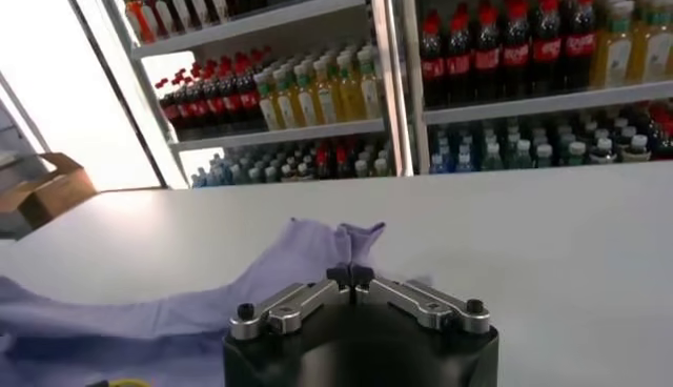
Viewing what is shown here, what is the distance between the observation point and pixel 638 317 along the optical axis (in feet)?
0.958

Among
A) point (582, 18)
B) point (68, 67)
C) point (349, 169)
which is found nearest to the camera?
point (582, 18)

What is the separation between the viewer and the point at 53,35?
208.3 centimetres

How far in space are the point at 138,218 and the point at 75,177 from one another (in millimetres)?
2344

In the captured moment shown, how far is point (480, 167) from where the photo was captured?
3.572ft

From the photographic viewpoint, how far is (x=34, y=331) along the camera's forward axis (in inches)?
14.08

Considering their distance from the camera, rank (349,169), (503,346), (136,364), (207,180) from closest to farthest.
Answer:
1. (503,346)
2. (136,364)
3. (349,169)
4. (207,180)

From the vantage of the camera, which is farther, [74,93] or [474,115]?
[74,93]

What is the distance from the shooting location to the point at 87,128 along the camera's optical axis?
2.417 meters

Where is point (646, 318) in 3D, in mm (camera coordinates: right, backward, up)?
(256, -290, -101)

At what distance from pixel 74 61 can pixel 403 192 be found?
8.241ft

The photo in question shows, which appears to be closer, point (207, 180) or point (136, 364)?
point (136, 364)

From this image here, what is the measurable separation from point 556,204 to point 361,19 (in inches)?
41.44

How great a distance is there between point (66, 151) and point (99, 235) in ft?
8.377

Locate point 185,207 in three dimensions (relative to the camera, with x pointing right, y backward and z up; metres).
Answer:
(-0.299, -0.672, -0.019)

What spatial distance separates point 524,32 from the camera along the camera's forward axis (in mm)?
875

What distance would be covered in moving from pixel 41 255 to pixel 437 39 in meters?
1.023

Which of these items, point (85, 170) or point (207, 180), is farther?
point (85, 170)

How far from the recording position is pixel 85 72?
216.3cm

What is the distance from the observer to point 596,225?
390 millimetres

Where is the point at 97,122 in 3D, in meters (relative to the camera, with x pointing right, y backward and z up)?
(-1.659, -2.361, 0.512)

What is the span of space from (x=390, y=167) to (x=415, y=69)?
0.322 meters

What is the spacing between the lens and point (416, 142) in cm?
106.4
